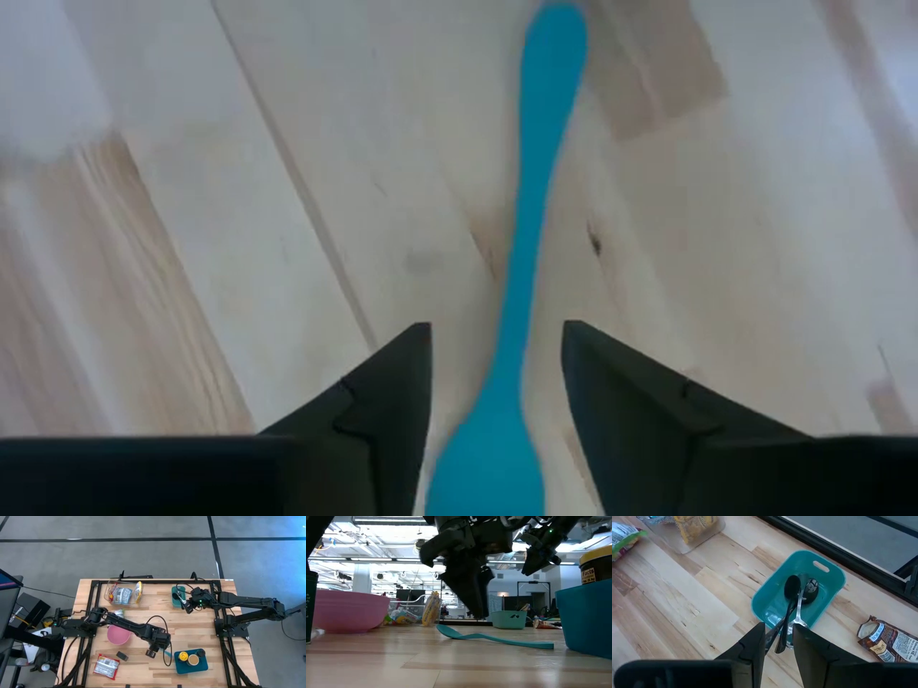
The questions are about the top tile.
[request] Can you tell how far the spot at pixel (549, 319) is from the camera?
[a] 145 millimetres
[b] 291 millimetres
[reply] a
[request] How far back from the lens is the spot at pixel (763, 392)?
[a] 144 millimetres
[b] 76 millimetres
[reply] a
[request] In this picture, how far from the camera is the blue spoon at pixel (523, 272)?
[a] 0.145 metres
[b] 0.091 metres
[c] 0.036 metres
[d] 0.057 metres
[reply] a
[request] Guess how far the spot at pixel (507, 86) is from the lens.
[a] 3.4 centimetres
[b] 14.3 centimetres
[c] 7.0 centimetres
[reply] b
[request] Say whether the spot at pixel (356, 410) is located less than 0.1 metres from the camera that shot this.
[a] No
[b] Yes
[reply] b
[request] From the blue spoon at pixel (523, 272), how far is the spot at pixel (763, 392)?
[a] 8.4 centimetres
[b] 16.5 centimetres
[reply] a
